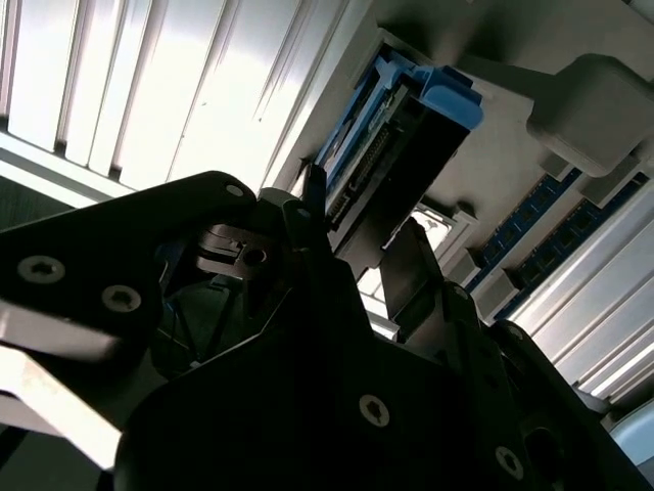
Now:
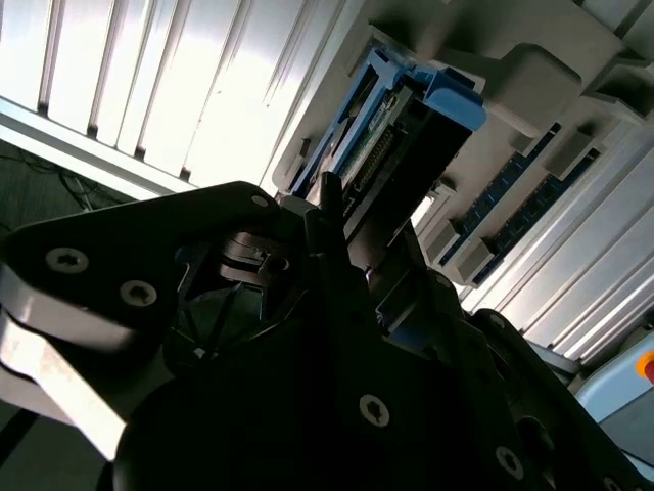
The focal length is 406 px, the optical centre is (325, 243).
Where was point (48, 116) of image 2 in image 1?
[9, 130]
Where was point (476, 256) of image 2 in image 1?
[498, 288]
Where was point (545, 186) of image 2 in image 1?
[579, 213]
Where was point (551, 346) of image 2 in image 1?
[578, 383]
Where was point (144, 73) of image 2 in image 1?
[117, 81]
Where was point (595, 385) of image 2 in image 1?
[628, 428]
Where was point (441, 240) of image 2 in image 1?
[459, 274]
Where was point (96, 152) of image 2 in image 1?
[65, 172]
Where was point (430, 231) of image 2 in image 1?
[447, 261]
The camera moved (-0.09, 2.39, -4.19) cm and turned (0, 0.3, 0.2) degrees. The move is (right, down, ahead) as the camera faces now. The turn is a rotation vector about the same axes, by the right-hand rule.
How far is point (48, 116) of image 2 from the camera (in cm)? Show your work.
Match in image 1: (9, 130)
Lens distortion: small
Corrected for the turn = (9, 130) rotated by (0, -0.3, -0.2) degrees = (5, 131)
Disparity in x = 5 − 48 = -43 px
Pixels from centre = 5 − 325 = -320 px
Depth = (focal length × move right − pixels from centre × move ahead) ÷ disparity = (406 × (-0.09) − (-320) × (-4.19)) ÷ (-43) = (-36.54 − 1340.8) ÷ (-43) = -1377.34 ÷ (-43) = 32.0 cm
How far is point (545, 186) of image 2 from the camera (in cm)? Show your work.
Match in image 1: (579, 213)
Lens distortion: small
Corrected for the turn = (579, 213) rotated by (0, -0.3, -0.2) degrees = (576, 212)
Disparity in x = 576 − 545 = 31 px
Pixels from centre = 576 − 325 = 251 px
Depth = (focal length × move right − pixels from centre × move ahead) ÷ disparity = (406 × (-0.09) − 251 × (-4.19)) ÷ 31 = (-36.54 − (-1051.69)) ÷ 31 = 1015.15 ÷ 31 = 32.7 cm
